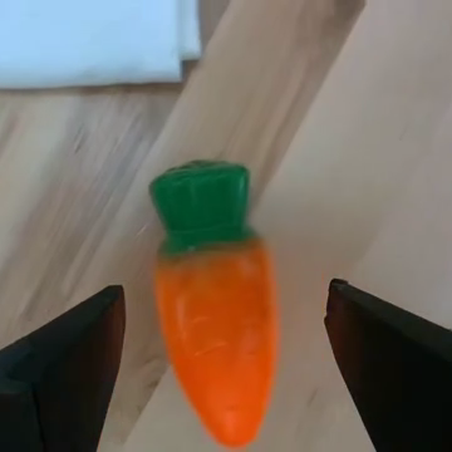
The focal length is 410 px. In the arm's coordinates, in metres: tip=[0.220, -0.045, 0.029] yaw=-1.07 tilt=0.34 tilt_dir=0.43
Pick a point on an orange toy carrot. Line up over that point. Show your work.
Orange toy carrot: pixel (211, 319)
Spot straight below the gripper: (216, 291)
Offset right in the image ≈ -0.002 m
Offset up in the image ≈ -0.009 m
Image right, in the arm's axes = (cos(yaw), sin(yaw)) = (cos(-1.07), sin(-1.07)) = (0.480, -0.877)
Image up, in the arm's axes = (-sin(yaw), cos(yaw)) = (0.877, 0.480)
Move = offset right × image right + offset up × image up = -0.002 × (0.480, -0.877) + (-0.009) × (0.877, 0.480) = (-0.009, -0.003) m
Target = tip + move = (0.220, -0.045) + (-0.009, -0.003) = (0.211, -0.048) m
Length of the move = √((-0.009)² + (-0.003)²) = 0.009 m
Lined up before moving (within 0.02 m)? 0.009 < 0.02, so yes
